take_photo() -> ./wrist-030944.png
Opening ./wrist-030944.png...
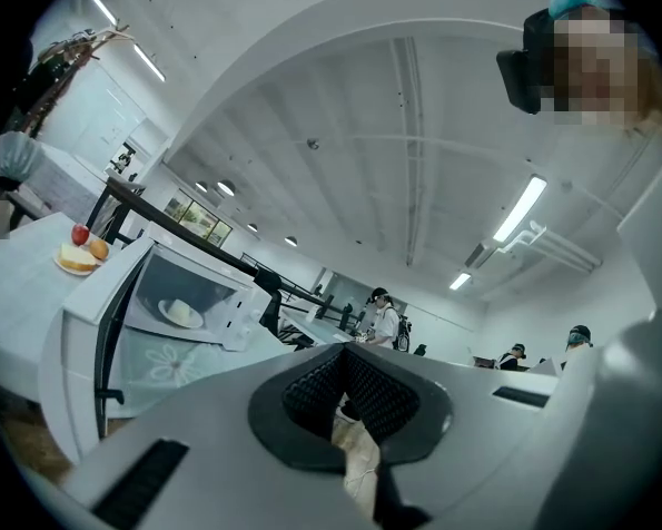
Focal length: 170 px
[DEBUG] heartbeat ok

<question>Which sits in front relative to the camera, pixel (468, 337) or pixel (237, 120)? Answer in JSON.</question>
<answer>{"answer": "pixel (237, 120)"}</answer>
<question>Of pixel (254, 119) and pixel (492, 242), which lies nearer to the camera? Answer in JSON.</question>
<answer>{"answer": "pixel (492, 242)"}</answer>
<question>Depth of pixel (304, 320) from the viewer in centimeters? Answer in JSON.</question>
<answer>{"answer_cm": 191}</answer>
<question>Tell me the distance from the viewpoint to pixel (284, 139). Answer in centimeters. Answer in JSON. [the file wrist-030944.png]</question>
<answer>{"answer_cm": 310}</answer>
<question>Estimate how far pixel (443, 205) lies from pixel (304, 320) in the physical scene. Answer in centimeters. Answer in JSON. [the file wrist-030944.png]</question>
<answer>{"answer_cm": 319}</answer>
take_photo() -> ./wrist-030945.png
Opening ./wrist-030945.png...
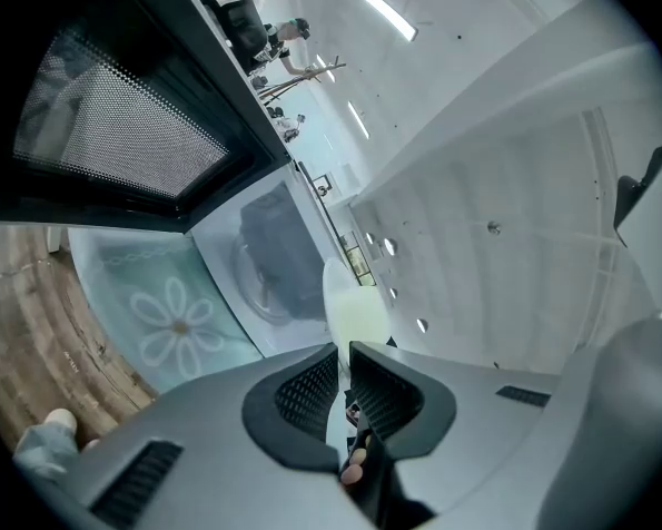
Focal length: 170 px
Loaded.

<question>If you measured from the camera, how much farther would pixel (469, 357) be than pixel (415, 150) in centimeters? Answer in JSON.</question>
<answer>{"answer_cm": 251}</answer>
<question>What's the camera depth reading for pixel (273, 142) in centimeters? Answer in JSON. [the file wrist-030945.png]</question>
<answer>{"answer_cm": 17}</answer>
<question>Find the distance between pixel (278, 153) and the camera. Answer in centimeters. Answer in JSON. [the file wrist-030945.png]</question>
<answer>{"answer_cm": 19}</answer>
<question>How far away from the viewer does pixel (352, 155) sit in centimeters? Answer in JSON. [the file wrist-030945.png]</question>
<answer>{"answer_cm": 457}</answer>
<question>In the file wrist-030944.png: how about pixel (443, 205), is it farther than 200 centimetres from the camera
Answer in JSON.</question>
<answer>{"answer": true}</answer>
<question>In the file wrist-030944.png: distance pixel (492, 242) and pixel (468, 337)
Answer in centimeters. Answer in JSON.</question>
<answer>{"answer_cm": 396}</answer>
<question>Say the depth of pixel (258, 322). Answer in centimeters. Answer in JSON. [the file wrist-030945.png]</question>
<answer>{"answer_cm": 32}</answer>
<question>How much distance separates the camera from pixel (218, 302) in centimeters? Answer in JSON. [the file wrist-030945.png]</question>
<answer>{"answer_cm": 30}</answer>
